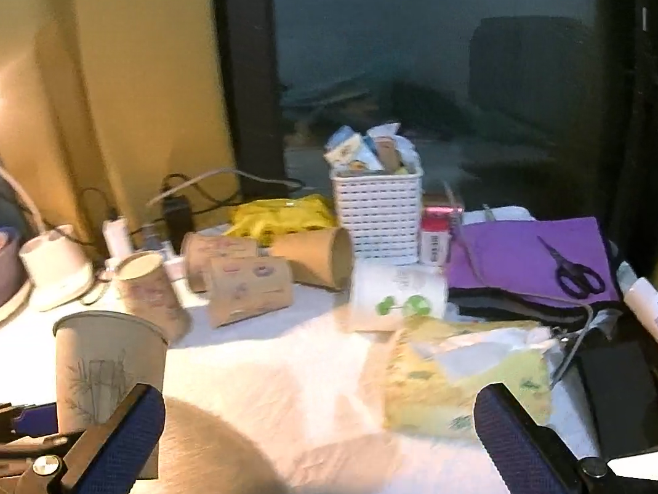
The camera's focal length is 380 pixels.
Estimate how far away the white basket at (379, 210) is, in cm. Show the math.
True size ≈ 9.2 cm
Edge pixels: (340, 220), (420, 216)
Apparent size = √((420 - 340)² + (220 - 216)²) = 80 px
Distance = focal length · true size / apparent size = 380 · 9.2 / 80 = 43.7 cm
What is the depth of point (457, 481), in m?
0.219
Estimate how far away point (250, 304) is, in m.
0.366
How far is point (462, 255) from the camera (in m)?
0.399
